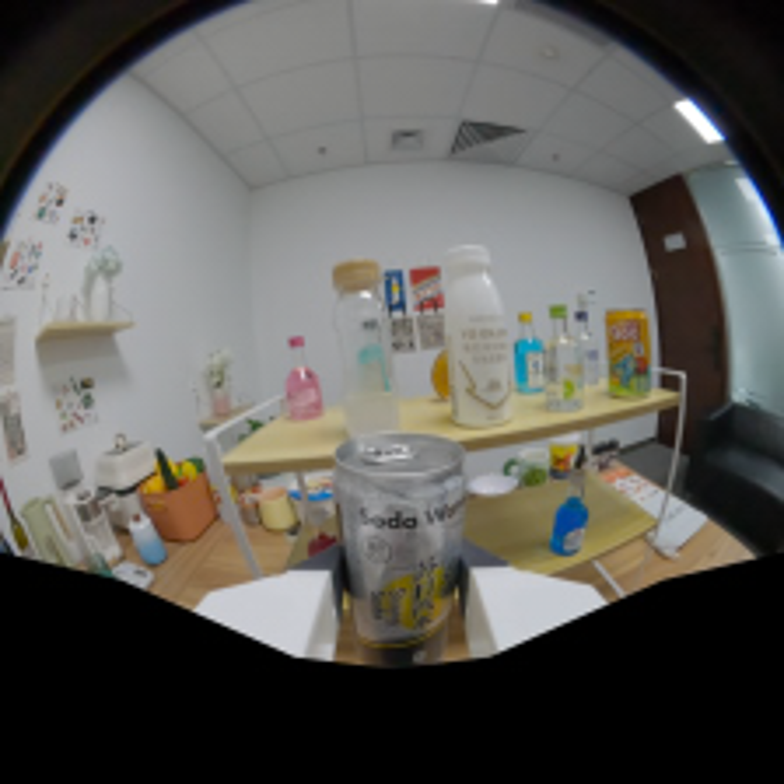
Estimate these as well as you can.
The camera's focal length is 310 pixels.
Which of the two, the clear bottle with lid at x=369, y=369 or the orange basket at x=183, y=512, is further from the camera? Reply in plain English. I'd go with the orange basket.
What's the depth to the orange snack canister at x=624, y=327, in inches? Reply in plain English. Close to 9.1 inches.
